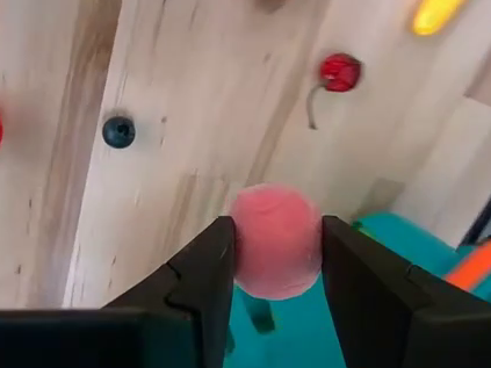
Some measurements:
Measuring distance in pixels from the image's bottom edge, which of the cherry at (339, 70) or the dark blueberry is closer?
Answer: the dark blueberry
If the two objects were actually the same size, which would look smaller in the image, the cherry at (339, 70) or the pink ball?
Answer: the cherry
In 'the cherry at (339, 70) is ___ the camera than the pink ball', which phrase, farther from or closer to, would make the sentence wrong?
Answer: closer to
If you pan a magnifier upward starting at the photo's bottom edge, which of the pink ball or the dark blueberry does it pass over first?
Answer: the pink ball
From the camera's view, is the claim 'the cherry at (339, 70) is not right of the dark blueberry' mistaken?
Answer: yes
If the wrist camera rolled 180 degrees about its lens axis, on which side of the dark blueberry would the pink ball appear, left or right?
Answer: left
